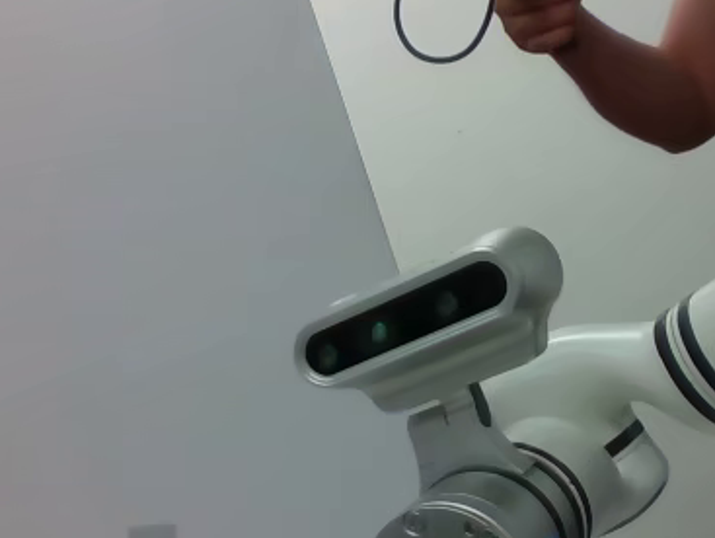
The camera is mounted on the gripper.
<question>Judging by depth only, is the surface at (680, 236) nearer to the viewer than the surface at (347, 457)? Reply YES or NO.</question>
<answer>NO</answer>
<question>If you measured straight from the surface at (347, 457) to the surface at (680, 236) with a ruler, what would you get in cm? No need to be exact. Number only.</question>
<answer>147</answer>
<question>Report the depth value at the surface at (61, 412). In cm, please. No need to be exact. Number only.</question>
<answer>76</answer>
<question>How far is the surface at (581, 301) from me, looking through this camera in cm? No need to be exact. Number only.</question>
<answer>207</answer>
